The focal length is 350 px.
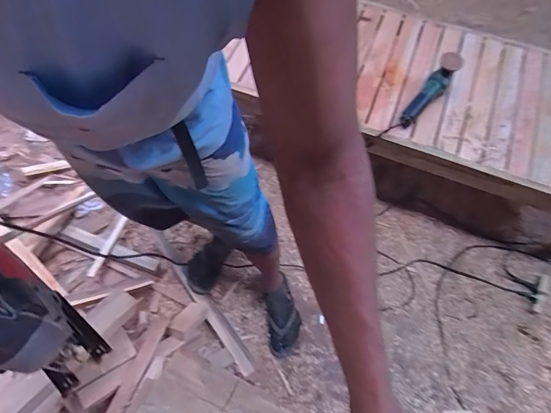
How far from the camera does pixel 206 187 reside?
0.688m

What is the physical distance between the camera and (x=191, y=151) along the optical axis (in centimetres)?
59.6

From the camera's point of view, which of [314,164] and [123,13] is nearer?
[123,13]

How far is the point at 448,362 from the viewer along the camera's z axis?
118.0 centimetres

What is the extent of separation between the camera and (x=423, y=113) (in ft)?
3.554

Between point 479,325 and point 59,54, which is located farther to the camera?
point 479,325

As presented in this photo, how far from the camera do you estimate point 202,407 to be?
0.454 meters

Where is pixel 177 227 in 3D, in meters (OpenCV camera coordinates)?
(-0.368, 0.078, 1.329)

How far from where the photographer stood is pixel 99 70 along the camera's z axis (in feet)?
0.798

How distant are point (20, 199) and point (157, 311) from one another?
2.383 feet

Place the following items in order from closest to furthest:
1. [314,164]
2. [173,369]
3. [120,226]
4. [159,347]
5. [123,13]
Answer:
1. [123,13]
2. [314,164]
3. [173,369]
4. [159,347]
5. [120,226]

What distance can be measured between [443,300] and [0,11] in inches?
54.99

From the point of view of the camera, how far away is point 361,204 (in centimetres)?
29.6

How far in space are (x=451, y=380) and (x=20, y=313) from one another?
1253 millimetres

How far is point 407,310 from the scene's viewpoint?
125.5 cm

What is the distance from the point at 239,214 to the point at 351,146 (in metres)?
0.505

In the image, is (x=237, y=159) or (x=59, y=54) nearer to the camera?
(x=59, y=54)

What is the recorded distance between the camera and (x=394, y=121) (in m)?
1.091

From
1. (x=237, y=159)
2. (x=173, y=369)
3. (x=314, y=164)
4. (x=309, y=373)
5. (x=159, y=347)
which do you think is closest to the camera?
(x=314, y=164)

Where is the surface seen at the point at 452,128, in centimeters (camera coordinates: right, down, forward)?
(58.5, -25.6, 112.2)

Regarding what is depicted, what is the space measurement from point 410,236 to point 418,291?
0.732 feet

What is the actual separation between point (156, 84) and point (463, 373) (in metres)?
1.326

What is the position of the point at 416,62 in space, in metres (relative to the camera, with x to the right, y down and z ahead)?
(0.446, -0.455, 1.073)
